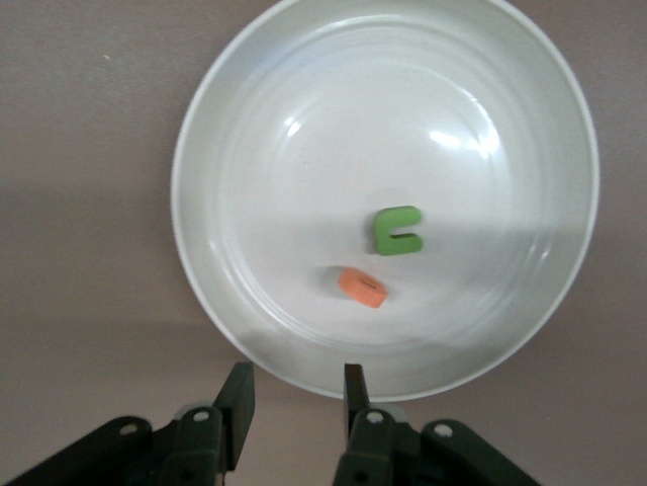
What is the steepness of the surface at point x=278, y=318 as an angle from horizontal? ~24°
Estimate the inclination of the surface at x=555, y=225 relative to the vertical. ~55°
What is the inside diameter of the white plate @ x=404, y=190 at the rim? ~7.6 in
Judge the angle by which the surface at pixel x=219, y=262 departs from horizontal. ~39°
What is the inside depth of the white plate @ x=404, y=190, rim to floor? ~0.8 in
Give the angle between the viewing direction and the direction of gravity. ~12°
